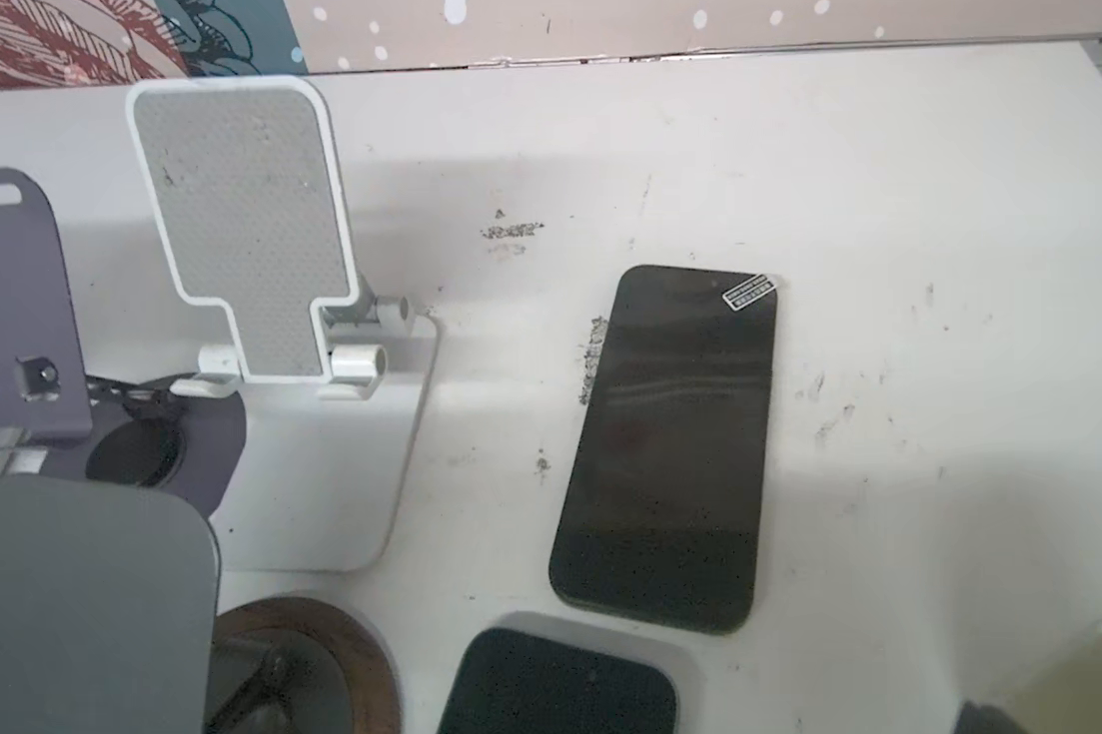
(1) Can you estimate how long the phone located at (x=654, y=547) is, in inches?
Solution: 5.7 inches.
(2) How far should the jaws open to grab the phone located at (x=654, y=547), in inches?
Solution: 2.8 inches.
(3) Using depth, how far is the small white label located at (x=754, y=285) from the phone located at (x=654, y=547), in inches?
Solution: 4.8 inches.
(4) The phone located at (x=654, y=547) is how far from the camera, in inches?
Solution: 9.4 inches.
